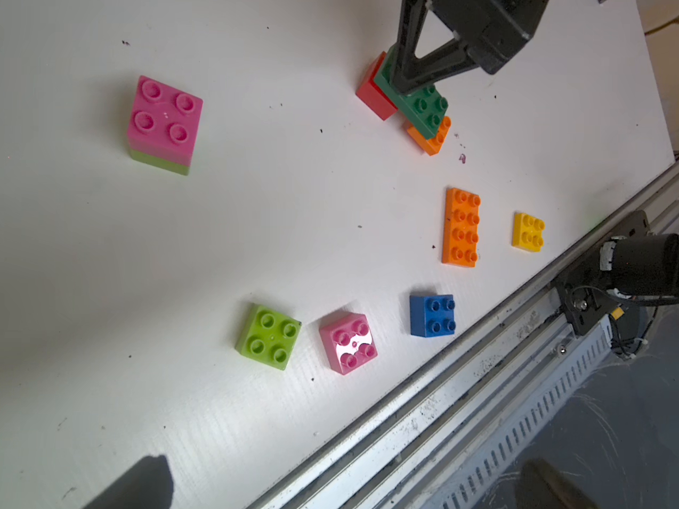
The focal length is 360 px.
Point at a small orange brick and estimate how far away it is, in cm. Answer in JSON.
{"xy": [460, 202], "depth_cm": 31.5}
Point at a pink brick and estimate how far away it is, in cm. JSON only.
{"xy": [166, 109], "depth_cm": 18.8}
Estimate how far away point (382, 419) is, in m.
0.282
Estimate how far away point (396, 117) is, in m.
0.298
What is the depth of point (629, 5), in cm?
47.1
